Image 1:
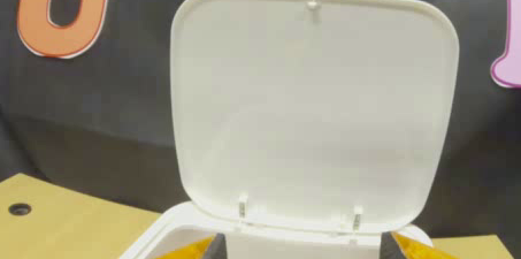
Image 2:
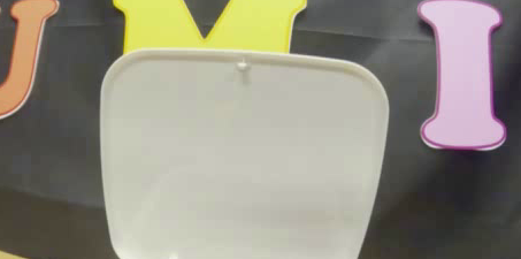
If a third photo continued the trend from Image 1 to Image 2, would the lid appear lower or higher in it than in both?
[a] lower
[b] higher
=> [a]
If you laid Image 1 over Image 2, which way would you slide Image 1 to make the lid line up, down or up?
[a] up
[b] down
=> [b]
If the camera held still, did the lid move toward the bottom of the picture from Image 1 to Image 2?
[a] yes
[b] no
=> [a]
